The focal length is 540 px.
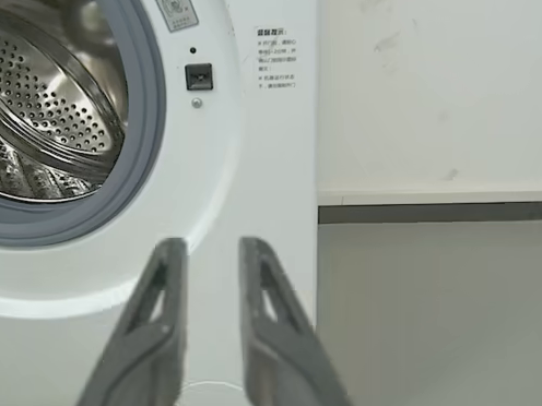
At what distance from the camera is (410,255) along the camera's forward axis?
1.051m

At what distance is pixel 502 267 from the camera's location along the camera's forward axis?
101.1 centimetres

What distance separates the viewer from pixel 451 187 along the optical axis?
3.649ft

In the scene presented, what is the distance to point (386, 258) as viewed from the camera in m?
1.047

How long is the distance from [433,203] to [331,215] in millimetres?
199

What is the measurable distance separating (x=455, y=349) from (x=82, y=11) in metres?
0.746

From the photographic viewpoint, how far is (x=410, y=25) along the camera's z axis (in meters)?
0.977

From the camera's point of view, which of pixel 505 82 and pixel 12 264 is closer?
pixel 12 264

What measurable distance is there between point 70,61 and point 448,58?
0.647 metres

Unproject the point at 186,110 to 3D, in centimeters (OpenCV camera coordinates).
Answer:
(-7.5, -8.0, 46.4)

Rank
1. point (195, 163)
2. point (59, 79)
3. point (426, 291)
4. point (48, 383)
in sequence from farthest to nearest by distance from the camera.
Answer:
point (426, 291) → point (59, 79) → point (48, 383) → point (195, 163)

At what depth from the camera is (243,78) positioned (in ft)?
1.416

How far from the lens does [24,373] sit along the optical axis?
1.962 ft

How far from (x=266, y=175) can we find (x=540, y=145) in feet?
2.589

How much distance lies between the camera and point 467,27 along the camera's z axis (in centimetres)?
98.0

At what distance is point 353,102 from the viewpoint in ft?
3.402

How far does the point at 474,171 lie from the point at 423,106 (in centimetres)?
17.2

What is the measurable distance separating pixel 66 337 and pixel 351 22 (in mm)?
713

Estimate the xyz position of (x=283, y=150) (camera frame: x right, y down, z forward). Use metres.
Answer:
(0.008, -0.045, 0.459)

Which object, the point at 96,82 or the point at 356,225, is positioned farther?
the point at 356,225

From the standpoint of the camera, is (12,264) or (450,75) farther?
(450,75)

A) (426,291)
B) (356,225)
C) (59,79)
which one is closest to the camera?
(59,79)

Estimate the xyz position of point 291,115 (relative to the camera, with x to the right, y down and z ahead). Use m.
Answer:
(0.014, -0.071, 0.445)
